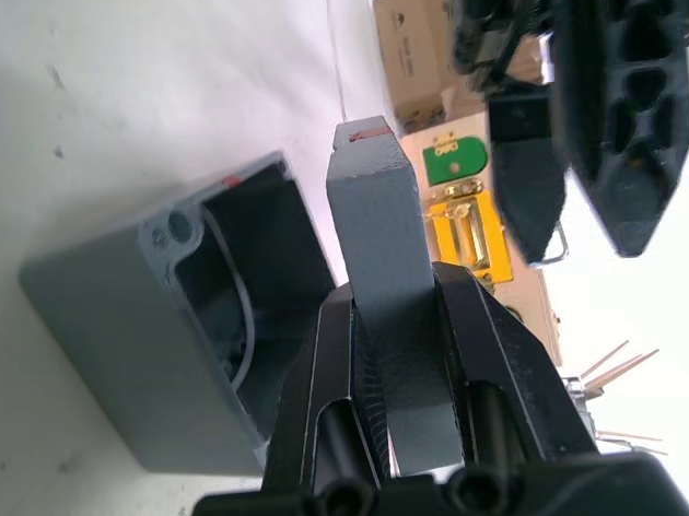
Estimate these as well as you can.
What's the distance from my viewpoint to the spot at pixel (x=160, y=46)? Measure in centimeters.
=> Roughly 14 centimeters from the viewpoint.
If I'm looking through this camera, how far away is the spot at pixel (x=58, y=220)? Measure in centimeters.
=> Depth: 10 centimeters.
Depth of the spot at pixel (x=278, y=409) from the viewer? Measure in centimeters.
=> Close to 6 centimeters.
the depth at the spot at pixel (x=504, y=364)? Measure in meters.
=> Close to 0.06 meters.
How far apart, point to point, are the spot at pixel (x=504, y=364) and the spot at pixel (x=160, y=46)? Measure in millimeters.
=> Roughly 149 millimeters in a straight line.
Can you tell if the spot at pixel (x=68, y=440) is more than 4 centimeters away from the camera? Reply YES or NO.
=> YES
